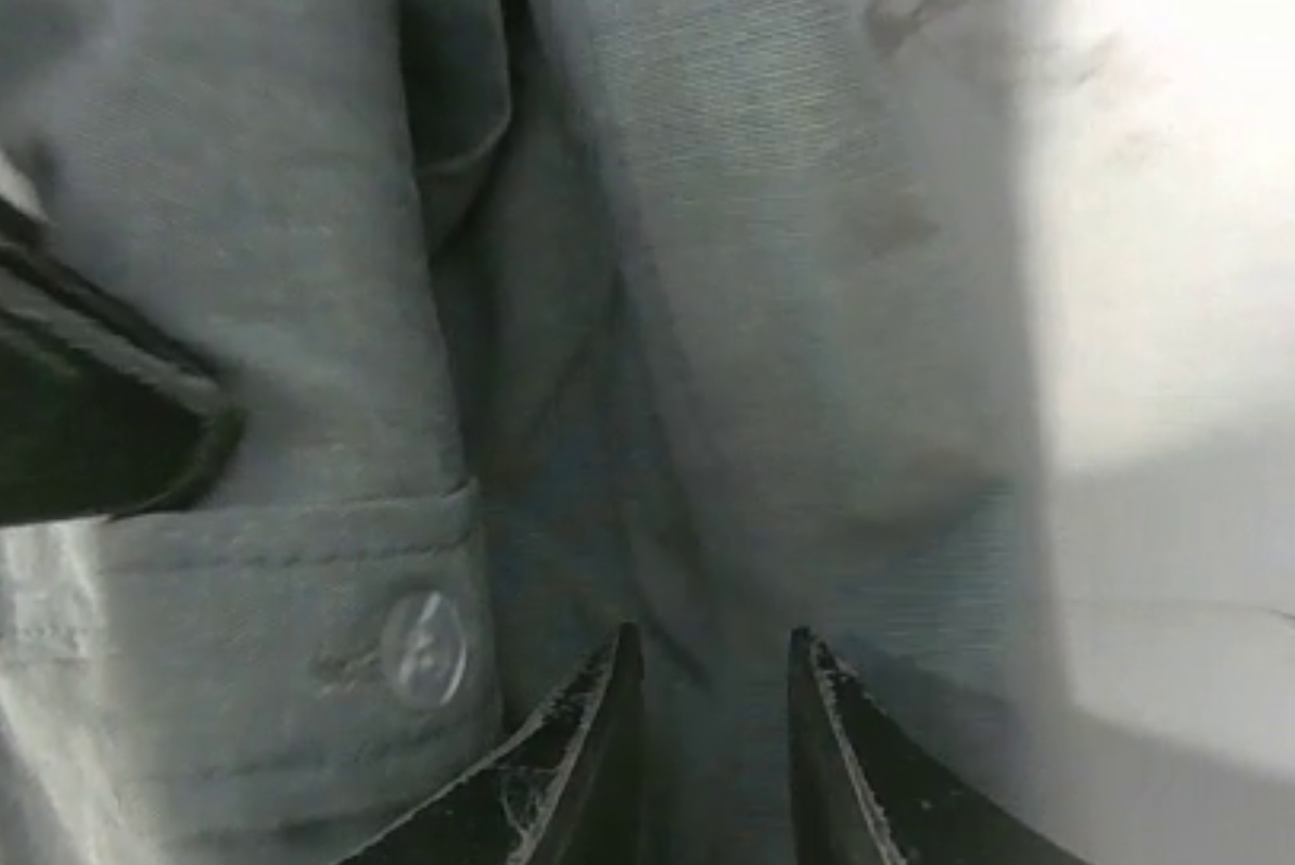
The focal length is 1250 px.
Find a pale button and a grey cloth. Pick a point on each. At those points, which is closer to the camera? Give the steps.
Pale button: pixel (425, 646), depth ≈ 13.0 cm
Grey cloth: pixel (553, 247), depth ≈ 16.6 cm
Depths: 13.0 < 16.6
Closer: pale button
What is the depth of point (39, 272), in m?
0.11
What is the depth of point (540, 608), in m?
0.18
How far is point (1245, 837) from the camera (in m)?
0.13
